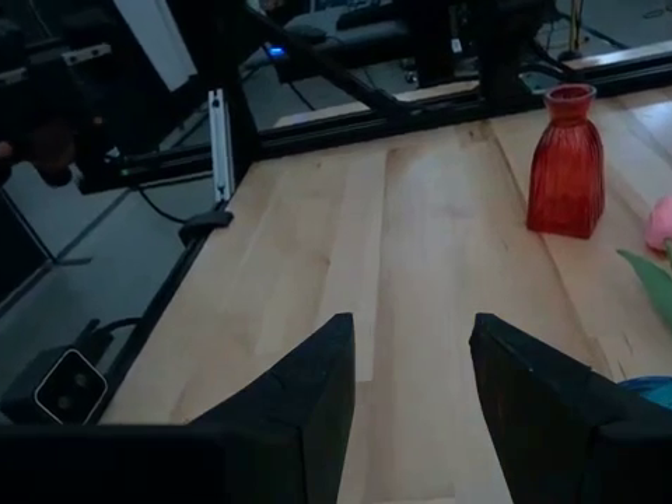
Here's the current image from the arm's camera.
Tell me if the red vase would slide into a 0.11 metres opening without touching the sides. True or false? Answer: true
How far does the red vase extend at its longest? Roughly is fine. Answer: ~0.11 metres
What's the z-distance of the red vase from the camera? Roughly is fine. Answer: ~0.36 metres
